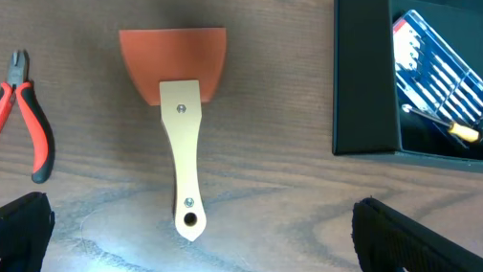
The pliers within 14 cm of the fingers' ends? Answer: No.
How big is the sideways gap from the hand to the orange-bladed scraper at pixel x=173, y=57, and which way? In centimeters, please. Answer: Left by 2.7 cm.
How far to go forward till I'm level with the orange-bladed scraper? In centimeters, please. Answer: 19.3 cm.
